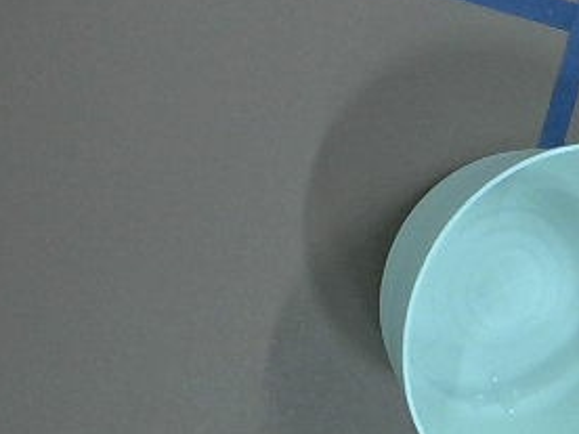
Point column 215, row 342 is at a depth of 32.3 centimeters.
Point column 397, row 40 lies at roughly 31.5 centimeters from the camera.
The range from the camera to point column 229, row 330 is 32.3 centimeters.
